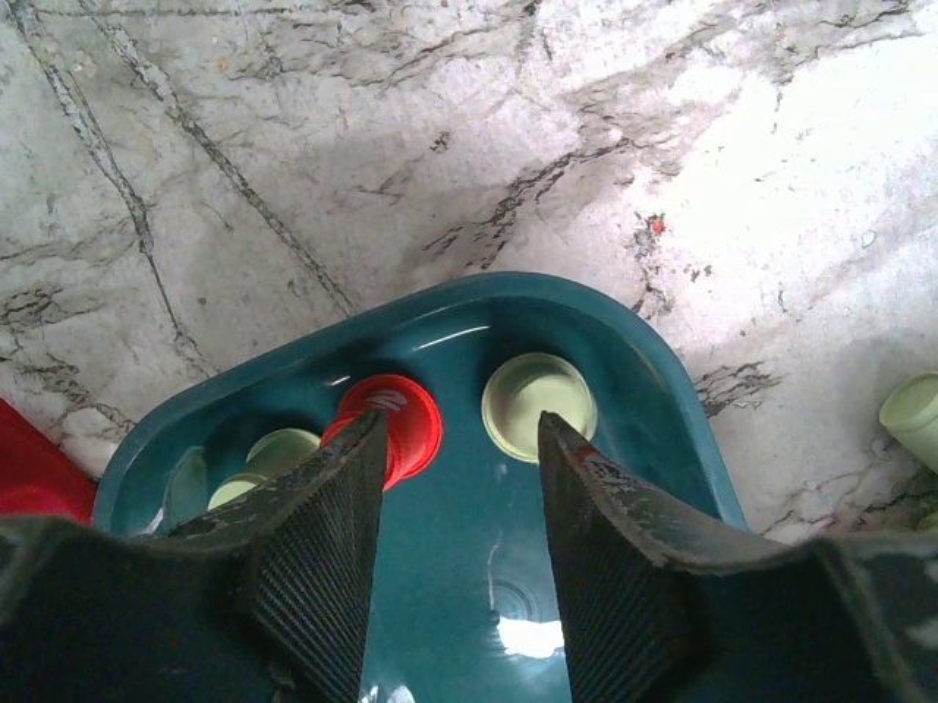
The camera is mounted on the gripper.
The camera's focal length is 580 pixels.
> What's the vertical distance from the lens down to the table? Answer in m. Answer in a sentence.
The lens's height over the table is 0.201 meters.
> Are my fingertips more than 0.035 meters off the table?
yes
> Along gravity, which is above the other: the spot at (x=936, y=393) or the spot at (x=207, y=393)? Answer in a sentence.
Of the spot at (x=936, y=393) and the spot at (x=207, y=393), the spot at (x=207, y=393) is higher.
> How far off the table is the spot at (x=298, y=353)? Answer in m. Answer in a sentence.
The spot at (x=298, y=353) is 0.066 meters above the table.
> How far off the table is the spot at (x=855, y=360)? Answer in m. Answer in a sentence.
The spot at (x=855, y=360) is 0.000 meters above the table.
